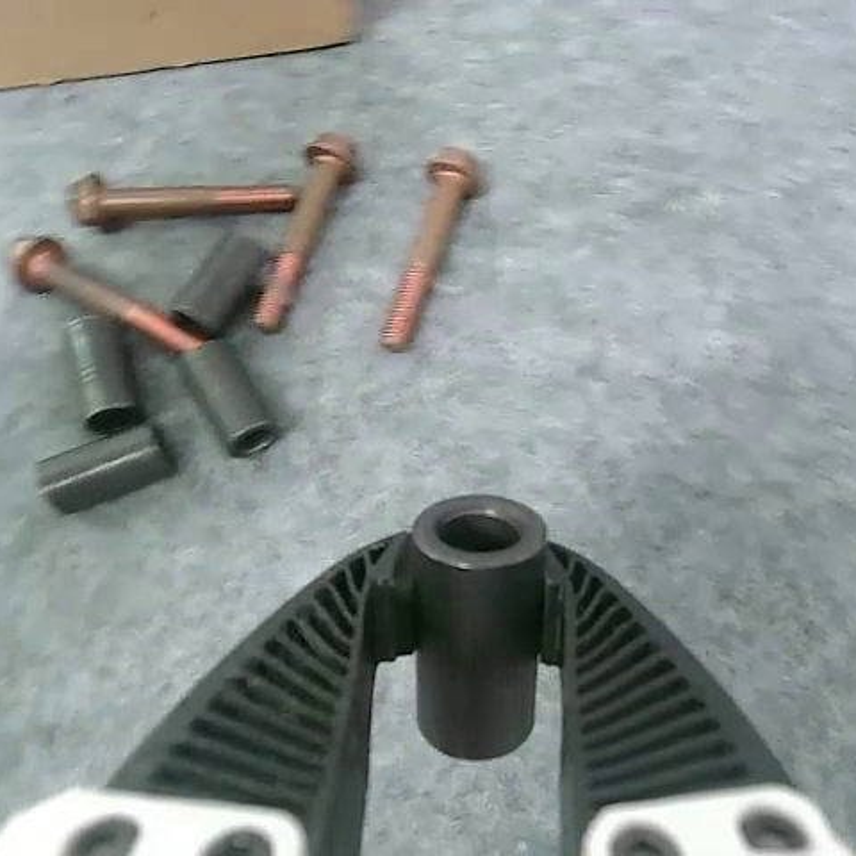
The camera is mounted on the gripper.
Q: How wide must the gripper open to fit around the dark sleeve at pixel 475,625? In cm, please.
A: 1.9 cm.
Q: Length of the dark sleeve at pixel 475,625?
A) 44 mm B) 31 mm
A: A
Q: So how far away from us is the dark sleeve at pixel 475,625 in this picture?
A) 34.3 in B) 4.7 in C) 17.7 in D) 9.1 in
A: B
